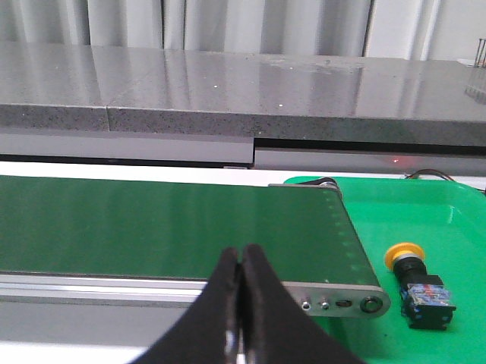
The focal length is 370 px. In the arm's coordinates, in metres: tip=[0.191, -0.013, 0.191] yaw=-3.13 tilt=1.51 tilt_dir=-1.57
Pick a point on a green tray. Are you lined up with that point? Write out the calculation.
Green tray: pixel (455, 228)
Going straight down, the gripper lands: below the picture
Gap right in the picture ~ 0.265 m
Gap up in the picture ~ 0.309 m
Picture right, in the arm's axes = (cos(yaw), sin(yaw)) = (cos(-3.13), sin(-3.13)) = (-1.000, -0.012)
Picture up, in the arm's axes = (-sin(yaw), cos(yaw)) = (0.012, -1.000)
Move = gap right * picture right + gap up * picture up = 0.265 * (-1.000, -0.012) + 0.309 * (0.012, -1.000) = (-0.261, -0.312) m
Target = tip + move = (0.191, -0.013) + (-0.261, -0.312) = (-0.070, -0.325) m
Distance to move = sqrt((-0.261)**2 + (-0.312)**2) = 0.407 m
Lined up (within 0.02 m)? 0.407 >= 0.02, so no
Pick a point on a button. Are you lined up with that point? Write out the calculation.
Button: pixel (420, 286)
Going straight down, the gripper lands: below the picture
Gap right in the picture ~ 0.153 m
Gap up in the picture ~ 0.167 m
Picture right, in the arm's axes = (cos(yaw), sin(yaw)) = (cos(-3.13), sin(-3.13)) = (-1.000, -0.012)
Picture up, in the arm's axes = (-sin(yaw), cos(yaw)) = (0.012, -1.000)
Move = gap right * picture right + gap up * picture up = 0.153 * (-1.000, -0.012) + 0.167 * (0.012, -1.000) = (-0.151, -0.169) m
Target = tip + move = (0.191, -0.013) + (-0.151, -0.169) = (0.040, -0.182) m
Distance to move = sqrt((-0.151)**2 + (-0.169)**2) = 0.227 m
Lined up (within 0.02 m)? 0.227 >= 0.02, so no
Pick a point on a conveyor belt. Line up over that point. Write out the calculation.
Conveyor belt: pixel (166, 223)
Going straight down, the gripper lands: below the picture
Gap right in the picture ~ -0.070 m
Gap up in the picture ~ 0.195 m
Picture right, in the arm's axes = (cos(yaw), sin(yaw)) = (cos(-3.13), sin(-3.13)) = (-1.000, -0.012)
Picture up, in the arm's axes = (-sin(yaw), cos(yaw)) = (0.012, -1.000)
Move = gap right * picture right + gap up * picture up = -0.070 * (-1.000, -0.012) + 0.195 * (0.012, -1.000) = (0.072, -0.194) m
Target = tip + move = (0.191, -0.013) + (0.072, -0.194) = (0.263, -0.207) m
Distance to move = sqrt(0.072**2 + (-0.194)**2) = 0.207 m
Already lined up (within 0.02 m)? 0.207 >= 0.02, so no
